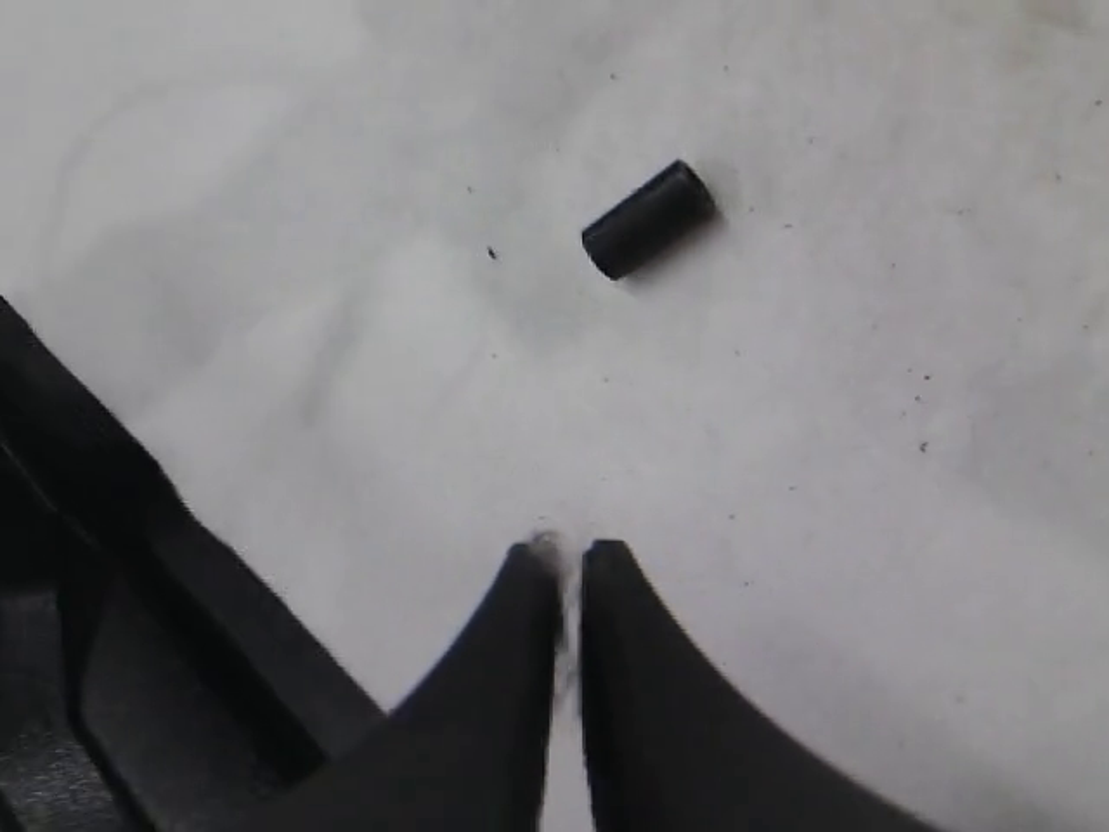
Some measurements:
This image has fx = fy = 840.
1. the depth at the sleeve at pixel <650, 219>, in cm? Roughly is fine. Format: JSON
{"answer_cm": 21}
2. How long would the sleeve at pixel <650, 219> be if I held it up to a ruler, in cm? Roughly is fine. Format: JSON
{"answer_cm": 3}
